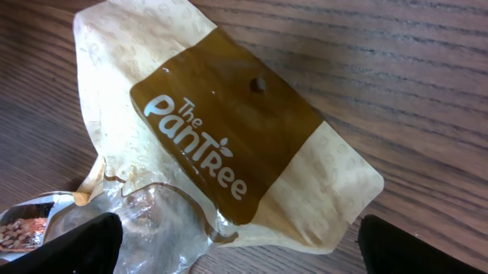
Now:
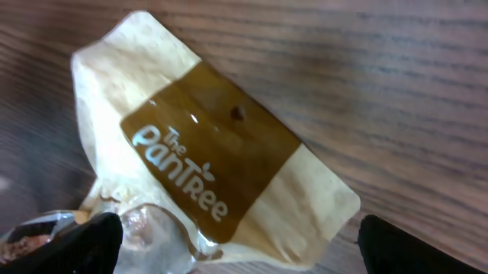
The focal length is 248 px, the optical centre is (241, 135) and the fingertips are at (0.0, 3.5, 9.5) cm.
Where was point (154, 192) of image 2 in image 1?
[165, 169]
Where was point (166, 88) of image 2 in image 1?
[181, 55]
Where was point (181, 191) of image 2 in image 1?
[199, 166]
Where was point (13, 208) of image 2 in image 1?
[4, 189]
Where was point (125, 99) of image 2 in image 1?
[135, 64]
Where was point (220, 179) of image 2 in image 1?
[239, 155]
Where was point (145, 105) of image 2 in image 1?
[157, 72]
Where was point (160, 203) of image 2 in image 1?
[171, 182]
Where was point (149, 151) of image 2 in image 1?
[163, 123]
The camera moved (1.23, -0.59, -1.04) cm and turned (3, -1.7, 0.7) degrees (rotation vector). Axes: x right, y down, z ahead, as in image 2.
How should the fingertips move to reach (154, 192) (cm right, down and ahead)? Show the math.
Same point in image 1: (165, 169)
Lens distortion: small
Without the rotation = (165, 169) rotated by (-3, 1.7, -0.7) degrees = (173, 183)
Parallax in x = 173 - 154 = 19 px
Pixels from centre = 173 - 241 = -68 px
Depth = (focal length * move right - pixels from centre * move ahead) / parallax = (248 * 1.23 - (-68) * (-1.04)) / 19 = (305.04 - 70.72) / 19 = 234.32 / 19 = 12.3 cm
Right of the camera = (x - centre x) * depth / focal length = (154 - 241) * 12.3 / 248 = -4.3 cm
Down from the camera = (y - centre y) * depth / focal length = (192 - 135) * 12.3 / 248 = 2.8 cm
Offset = (right, down, depth) - fingertips = (-4.3, 2.8, 12.3) - (0.0, 3.5, 9.5) = (-4.3, -0.7, 2.8) cm
Would closing now pinch that exact spot? no
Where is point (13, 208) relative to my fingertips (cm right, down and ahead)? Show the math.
Same point in image 1: (4, 189)
Lens distortion: small
Without the rotation = (4, 189) rotated by (-3, 1.7, -0.7) degrees = (16, 204)
Parallax in y = 204 - 208 = -4 px, too small to triangulate
Depth by eye: about 21.4 cm
Right of the camera: about -19.9 cm
Down from the camera: about 6.3 cm
Offset = (right, down, depth) - fingertips = (-19.9, 6.3, 21.4) - (0.0, 3.5, 9.5) = (-19.9, 2.8, 11.9) cm
Would closing now pinch that exact spot? no
